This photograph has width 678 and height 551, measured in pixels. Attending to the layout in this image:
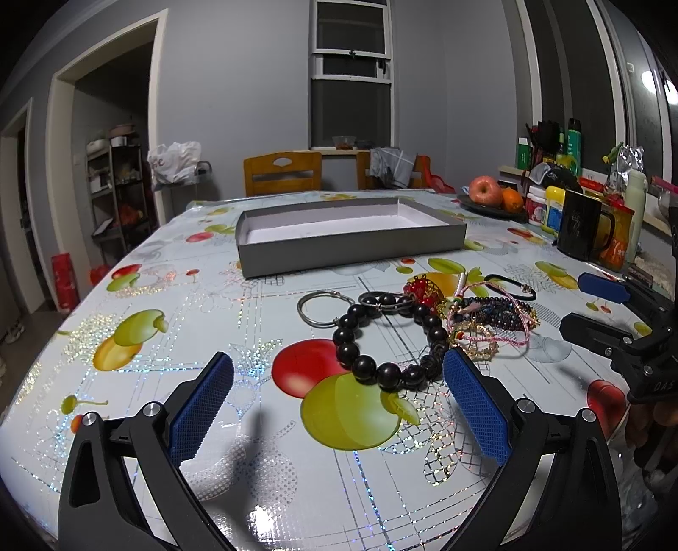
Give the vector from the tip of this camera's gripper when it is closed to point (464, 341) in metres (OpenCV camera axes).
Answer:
(0.090, 0.009, 0.039)

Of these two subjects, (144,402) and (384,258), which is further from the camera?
(384,258)

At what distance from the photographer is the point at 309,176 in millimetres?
1340

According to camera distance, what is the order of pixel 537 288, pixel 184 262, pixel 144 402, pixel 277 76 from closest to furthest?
1. pixel 144 402
2. pixel 537 288
3. pixel 184 262
4. pixel 277 76

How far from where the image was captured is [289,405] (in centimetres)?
12.9

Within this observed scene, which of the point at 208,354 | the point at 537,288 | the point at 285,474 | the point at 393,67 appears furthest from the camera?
the point at 393,67

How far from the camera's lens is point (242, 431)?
111 millimetres

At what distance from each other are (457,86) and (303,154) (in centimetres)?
106.3

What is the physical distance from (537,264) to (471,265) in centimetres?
12.3

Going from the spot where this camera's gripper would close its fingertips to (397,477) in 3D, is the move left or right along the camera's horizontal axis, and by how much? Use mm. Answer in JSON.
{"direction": "right", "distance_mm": 26}

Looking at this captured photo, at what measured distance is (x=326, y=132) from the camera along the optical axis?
140.0cm

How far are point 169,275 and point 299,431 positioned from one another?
0.858 ft

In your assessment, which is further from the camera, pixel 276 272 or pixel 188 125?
pixel 188 125

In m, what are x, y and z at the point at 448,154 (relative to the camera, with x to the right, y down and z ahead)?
(0.703, -0.814, 1.446)

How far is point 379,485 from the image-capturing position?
0.283ft

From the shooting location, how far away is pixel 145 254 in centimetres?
34.9

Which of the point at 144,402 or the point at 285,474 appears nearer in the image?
the point at 285,474

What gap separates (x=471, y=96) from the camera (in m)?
1.075

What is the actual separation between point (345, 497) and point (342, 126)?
1673mm

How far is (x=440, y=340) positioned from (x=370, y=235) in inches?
6.07

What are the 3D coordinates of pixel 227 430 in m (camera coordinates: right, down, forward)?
(-0.058, 0.078, 0.110)

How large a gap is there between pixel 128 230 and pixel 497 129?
2.946 metres

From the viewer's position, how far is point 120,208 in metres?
1.714

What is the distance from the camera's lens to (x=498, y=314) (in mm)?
188

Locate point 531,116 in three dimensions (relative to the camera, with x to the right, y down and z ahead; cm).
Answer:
(94.5, -80.6, 82.6)

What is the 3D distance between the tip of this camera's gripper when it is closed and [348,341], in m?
0.036

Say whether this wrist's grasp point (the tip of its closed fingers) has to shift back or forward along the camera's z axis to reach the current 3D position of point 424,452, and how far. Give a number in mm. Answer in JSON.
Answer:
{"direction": "back", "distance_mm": 31}
